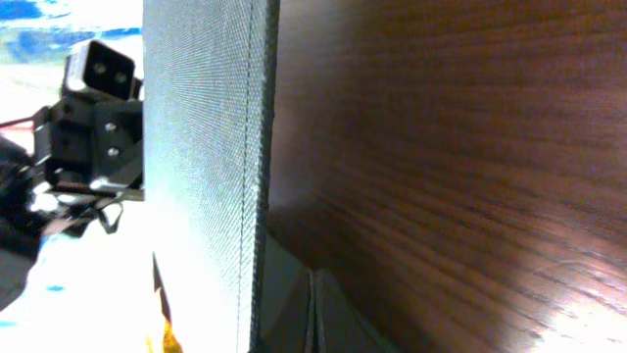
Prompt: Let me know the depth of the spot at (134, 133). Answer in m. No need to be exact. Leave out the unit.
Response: 0.24

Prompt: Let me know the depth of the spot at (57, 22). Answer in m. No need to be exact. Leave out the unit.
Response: 0.86

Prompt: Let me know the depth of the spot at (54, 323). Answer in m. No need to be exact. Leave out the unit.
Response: 1.07

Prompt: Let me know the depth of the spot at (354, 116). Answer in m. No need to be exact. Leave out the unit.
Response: 0.16

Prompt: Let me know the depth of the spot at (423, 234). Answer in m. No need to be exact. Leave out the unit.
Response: 0.13

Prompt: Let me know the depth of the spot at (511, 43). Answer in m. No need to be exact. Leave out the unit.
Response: 0.10

